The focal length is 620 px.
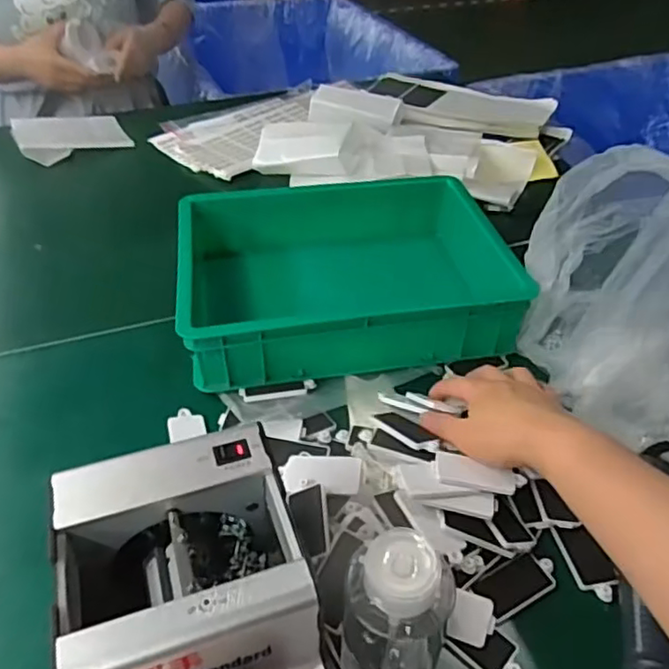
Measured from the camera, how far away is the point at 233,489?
374mm

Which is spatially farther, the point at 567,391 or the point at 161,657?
the point at 567,391

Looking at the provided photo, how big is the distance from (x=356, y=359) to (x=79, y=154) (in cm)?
59.6

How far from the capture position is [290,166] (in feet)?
2.908

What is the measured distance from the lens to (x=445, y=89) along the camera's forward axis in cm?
105.7

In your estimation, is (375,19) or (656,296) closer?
(656,296)

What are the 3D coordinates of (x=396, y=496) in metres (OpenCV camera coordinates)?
(0.048, 0.124, 0.479)

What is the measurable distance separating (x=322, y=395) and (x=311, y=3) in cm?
142.7

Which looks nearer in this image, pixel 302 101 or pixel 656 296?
pixel 656 296

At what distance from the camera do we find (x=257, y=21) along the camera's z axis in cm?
161.4

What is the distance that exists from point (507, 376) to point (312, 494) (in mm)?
197

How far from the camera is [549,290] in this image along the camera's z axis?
598 mm

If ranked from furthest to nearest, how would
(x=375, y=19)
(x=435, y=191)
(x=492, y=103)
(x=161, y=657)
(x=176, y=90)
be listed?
(x=375, y=19)
(x=176, y=90)
(x=492, y=103)
(x=435, y=191)
(x=161, y=657)

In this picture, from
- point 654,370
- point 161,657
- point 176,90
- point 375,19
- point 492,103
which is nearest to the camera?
point 161,657

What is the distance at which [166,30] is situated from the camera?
119.4 centimetres

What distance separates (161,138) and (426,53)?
0.663 meters

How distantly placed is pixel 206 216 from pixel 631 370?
0.477 metres

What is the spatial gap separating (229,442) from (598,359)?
33.3 centimetres

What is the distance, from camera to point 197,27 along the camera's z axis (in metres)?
1.542

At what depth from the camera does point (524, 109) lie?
96.8 centimetres

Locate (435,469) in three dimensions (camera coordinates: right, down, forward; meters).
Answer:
(0.078, 0.104, 0.479)

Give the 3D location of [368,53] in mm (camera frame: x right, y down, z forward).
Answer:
(83, -689, 1529)

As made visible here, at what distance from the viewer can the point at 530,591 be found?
0.456 meters
